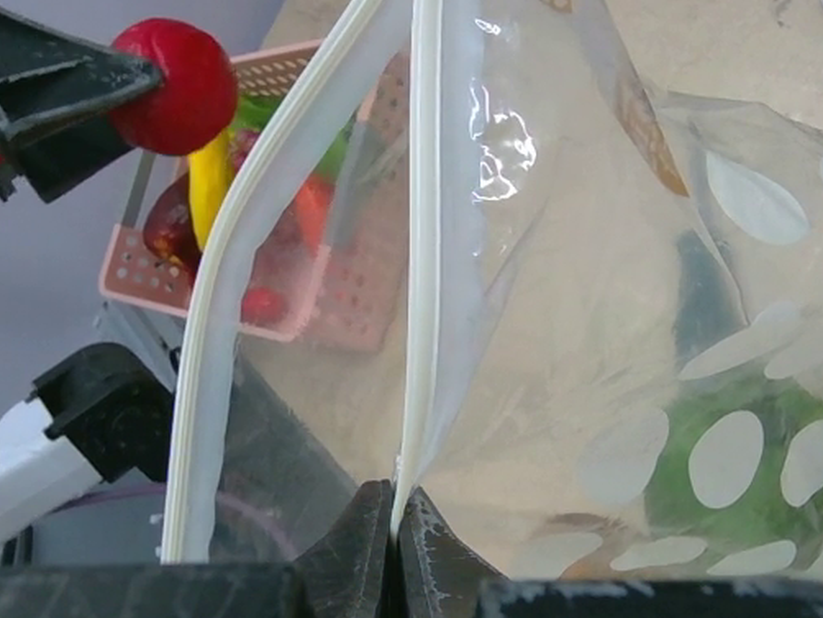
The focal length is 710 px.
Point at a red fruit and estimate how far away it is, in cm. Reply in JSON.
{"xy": [172, 122], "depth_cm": 38.1}
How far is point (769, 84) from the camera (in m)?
0.368
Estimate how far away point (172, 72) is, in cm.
36.9
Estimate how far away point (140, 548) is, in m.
0.628
